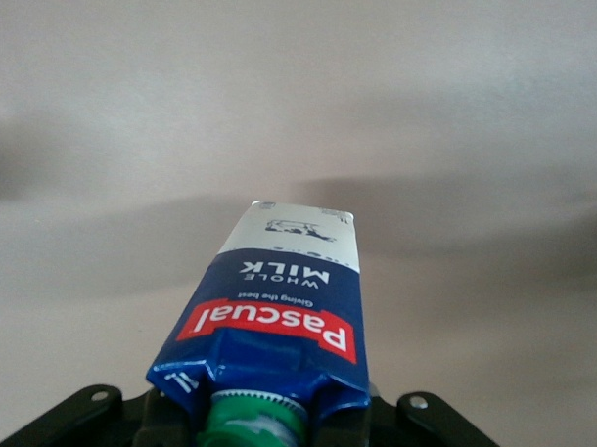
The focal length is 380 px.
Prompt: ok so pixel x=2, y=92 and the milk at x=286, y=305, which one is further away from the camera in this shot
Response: pixel x=2, y=92

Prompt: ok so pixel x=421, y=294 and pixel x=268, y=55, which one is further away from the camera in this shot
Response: pixel x=421, y=294

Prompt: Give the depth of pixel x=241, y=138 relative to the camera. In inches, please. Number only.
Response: 15

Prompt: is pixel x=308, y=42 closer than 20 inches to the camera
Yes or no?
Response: Yes

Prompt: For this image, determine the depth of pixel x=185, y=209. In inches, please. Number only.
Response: 16

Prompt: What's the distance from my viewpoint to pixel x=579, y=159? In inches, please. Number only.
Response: 15

